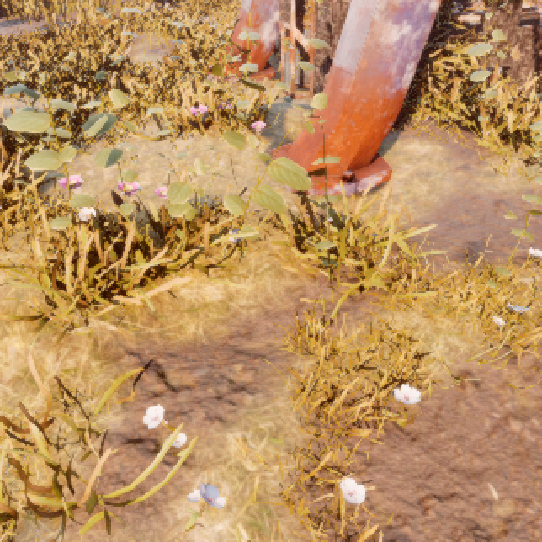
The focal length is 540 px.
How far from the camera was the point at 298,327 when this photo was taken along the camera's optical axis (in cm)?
697

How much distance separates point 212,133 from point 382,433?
914 cm

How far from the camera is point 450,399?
20.4ft

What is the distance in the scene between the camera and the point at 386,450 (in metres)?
5.65

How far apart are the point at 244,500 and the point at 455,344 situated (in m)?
3.32

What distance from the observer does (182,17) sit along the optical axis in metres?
21.6

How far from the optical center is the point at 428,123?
13.1m

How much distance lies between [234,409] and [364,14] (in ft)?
26.1

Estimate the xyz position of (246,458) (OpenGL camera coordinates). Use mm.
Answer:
(-245, -1817, -5311)

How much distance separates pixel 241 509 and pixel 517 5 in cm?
1354

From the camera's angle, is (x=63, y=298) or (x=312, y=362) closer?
(x=312, y=362)

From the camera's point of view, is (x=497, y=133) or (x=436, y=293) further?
(x=497, y=133)

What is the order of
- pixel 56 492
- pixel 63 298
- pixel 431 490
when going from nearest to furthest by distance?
1. pixel 56 492
2. pixel 431 490
3. pixel 63 298

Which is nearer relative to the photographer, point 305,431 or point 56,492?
point 56,492

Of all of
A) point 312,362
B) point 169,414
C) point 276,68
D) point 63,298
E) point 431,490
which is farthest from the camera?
point 276,68

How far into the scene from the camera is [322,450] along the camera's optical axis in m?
5.52

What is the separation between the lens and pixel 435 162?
1179 centimetres

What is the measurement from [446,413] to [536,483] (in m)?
1.04

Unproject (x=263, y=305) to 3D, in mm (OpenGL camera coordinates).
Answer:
(-123, -502, -8067)

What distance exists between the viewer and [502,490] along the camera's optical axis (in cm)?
539

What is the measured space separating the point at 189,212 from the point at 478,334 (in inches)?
169

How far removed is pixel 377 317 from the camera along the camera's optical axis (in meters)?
7.01

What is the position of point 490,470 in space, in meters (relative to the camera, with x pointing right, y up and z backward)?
(2.20, -1.99, -5.59)
